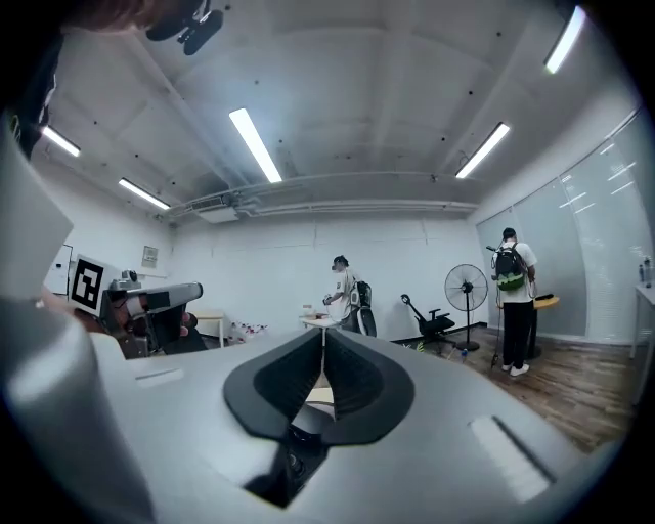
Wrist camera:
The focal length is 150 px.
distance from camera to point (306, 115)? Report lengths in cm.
187.6 centimetres
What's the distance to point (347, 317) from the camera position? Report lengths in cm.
201.6 centimetres
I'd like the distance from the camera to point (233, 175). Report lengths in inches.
109.8 inches
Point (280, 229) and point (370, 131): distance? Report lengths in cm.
264.2 centimetres
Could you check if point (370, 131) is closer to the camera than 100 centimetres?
No
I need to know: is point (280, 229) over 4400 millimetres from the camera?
No
